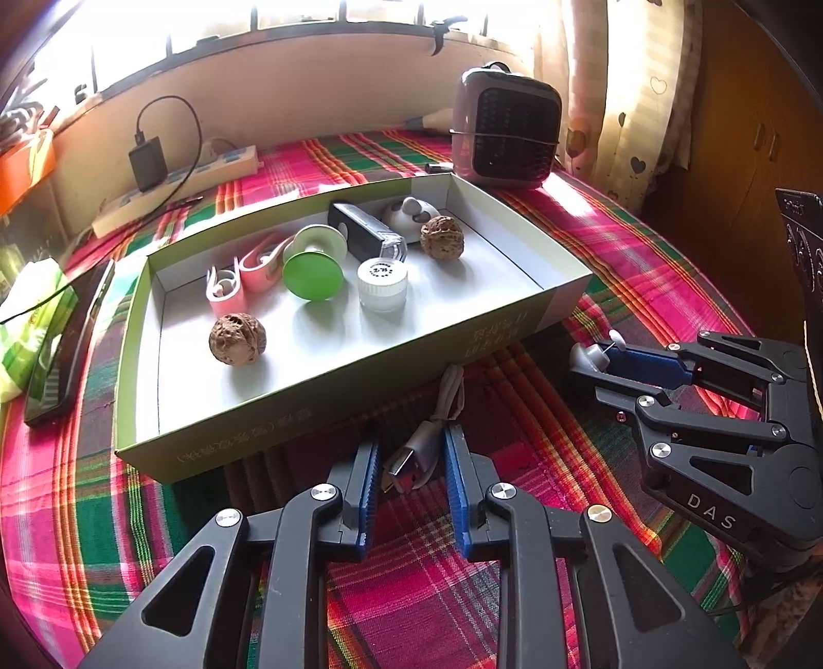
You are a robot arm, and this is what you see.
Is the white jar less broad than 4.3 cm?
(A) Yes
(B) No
(A)
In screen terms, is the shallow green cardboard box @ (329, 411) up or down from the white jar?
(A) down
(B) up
(A)
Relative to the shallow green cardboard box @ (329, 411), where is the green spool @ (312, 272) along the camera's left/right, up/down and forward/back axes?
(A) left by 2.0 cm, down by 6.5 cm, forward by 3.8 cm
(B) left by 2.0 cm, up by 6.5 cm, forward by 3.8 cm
(B)
